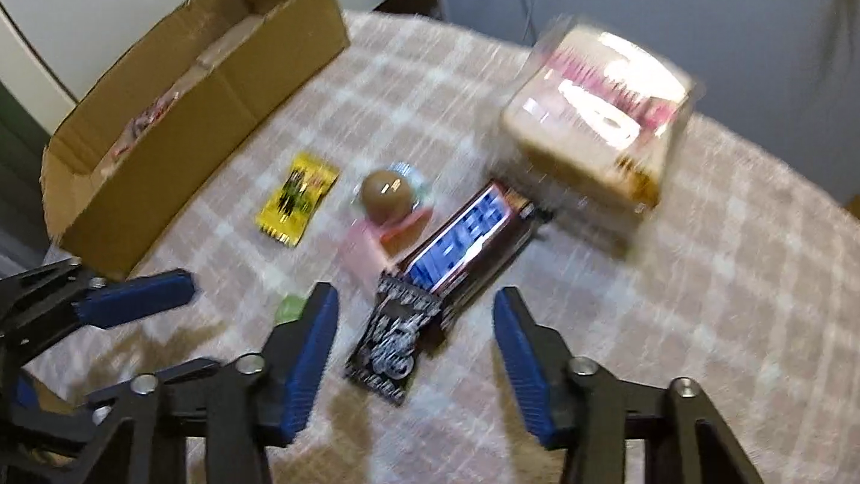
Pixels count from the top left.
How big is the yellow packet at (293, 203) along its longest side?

49 mm

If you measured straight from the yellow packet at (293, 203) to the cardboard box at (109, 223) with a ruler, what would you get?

119 mm

